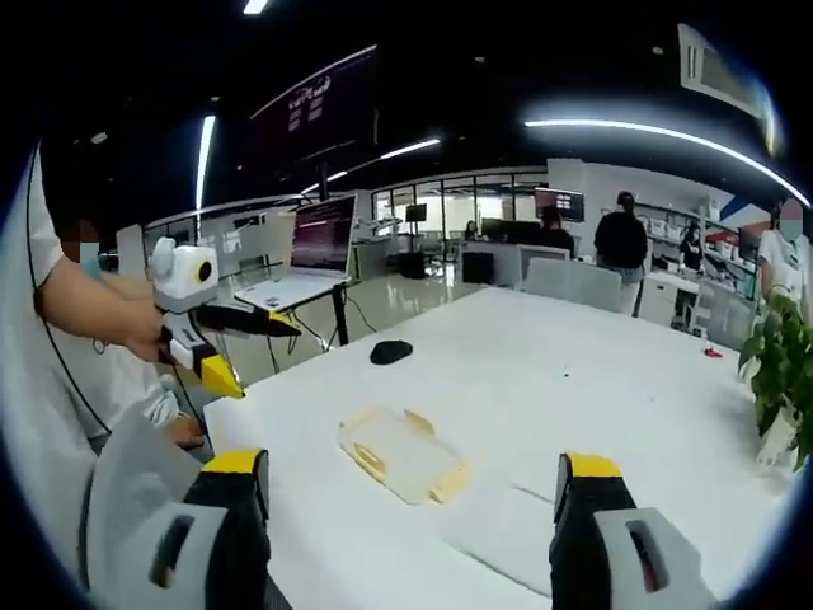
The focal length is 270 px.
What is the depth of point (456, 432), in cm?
37.7
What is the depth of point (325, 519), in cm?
24.0
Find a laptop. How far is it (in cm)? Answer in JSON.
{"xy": [323, 225], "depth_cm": 75.6}
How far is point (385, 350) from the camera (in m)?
0.601
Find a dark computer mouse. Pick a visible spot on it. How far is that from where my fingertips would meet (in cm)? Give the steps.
Where the fingertips would meet: pixel (430, 434), depth ≈ 12.8 cm
Dark computer mouse: pixel (388, 352), depth ≈ 59.5 cm
Forward = object depth - fingertip depth = 59.5 - 12.8 = 46.7 cm
Right of the fingertips ≈ -5.6 cm
Down from the fingertips ≈ 0.6 cm
Distance = √(forward² + right² + down²) = √(46.7² + (-5.6)² + 0.6²) = 47.0 cm
